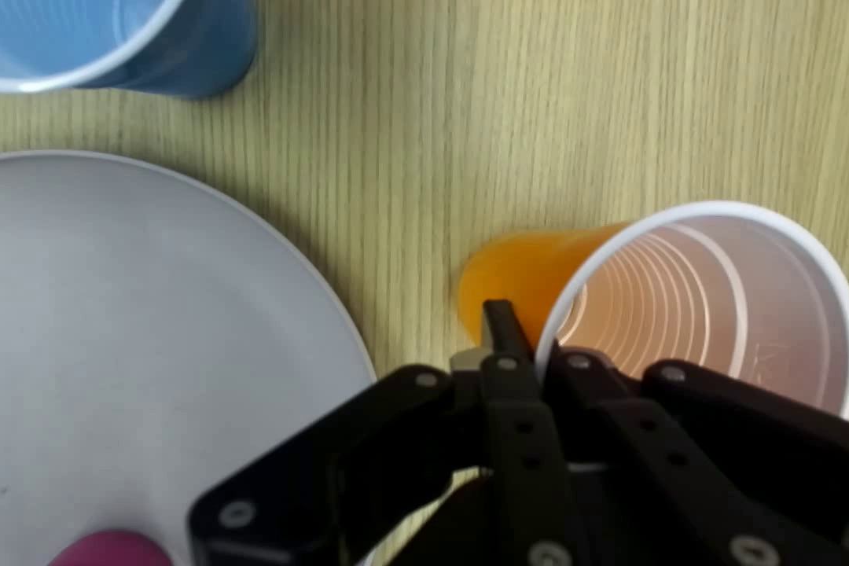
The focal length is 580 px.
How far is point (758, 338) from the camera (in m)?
0.170
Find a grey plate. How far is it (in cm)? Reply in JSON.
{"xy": [134, 314], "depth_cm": 25.1}
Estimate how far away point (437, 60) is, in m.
0.244
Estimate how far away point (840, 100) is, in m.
0.252
